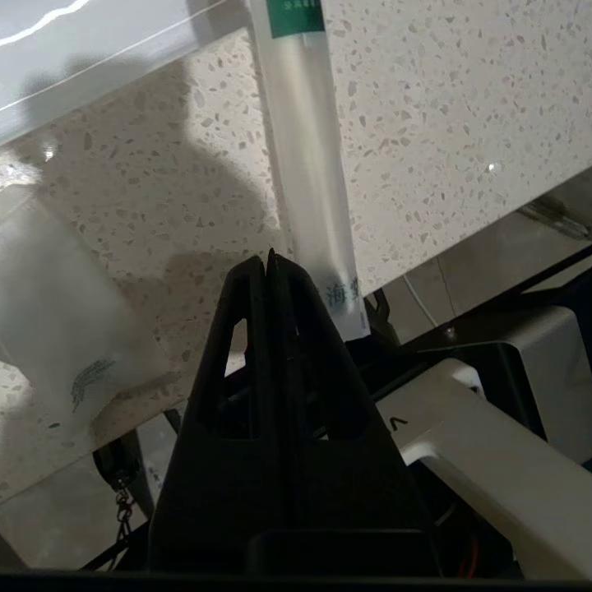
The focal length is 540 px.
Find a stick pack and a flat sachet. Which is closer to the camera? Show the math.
Stick pack: pixel (308, 165), depth: about 21.5 cm
Flat sachet: pixel (23, 303), depth: about 19.0 cm
Comparison: 19.0 < 21.5
Answer: flat sachet
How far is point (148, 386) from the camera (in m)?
0.231
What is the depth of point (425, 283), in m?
1.172
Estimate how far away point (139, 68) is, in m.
0.198
